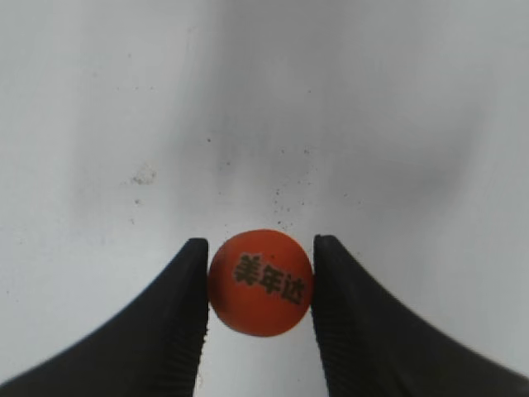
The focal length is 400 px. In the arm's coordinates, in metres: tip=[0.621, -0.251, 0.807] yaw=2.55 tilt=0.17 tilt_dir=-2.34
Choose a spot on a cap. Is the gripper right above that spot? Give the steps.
Cap: pixel (260, 282)
Spot straight below the gripper: (263, 270)
Gap right in the image ≈ -0.002 m
Gap up in the image ≈ 0.005 m (as if seen from straight overhead; perspective puts the point's pixel below the landing spot)
Image right, in the arm's axes = (cos(yaw), sin(yaw)) = (cos(2.55), sin(2.55)) = (-0.830, 0.558)
Image up, in the arm's axes = (-sin(yaw), cos(yaw)) = (-0.558, -0.830)
Move = gap right · image right + gap up · image up = -0.002 · (-0.830, 0.558) + 0.005 · (-0.558, -0.830) = (-0.001, -0.005) m
Target = tip + move = (0.621, -0.251) + (-0.001, -0.005) = (0.620, -0.256) m
Distance to move = √((-0.001)² + (-0.005)²) = 0.005 m
Lined up (within 0.02 m)? 0.005 < 0.02, so yes
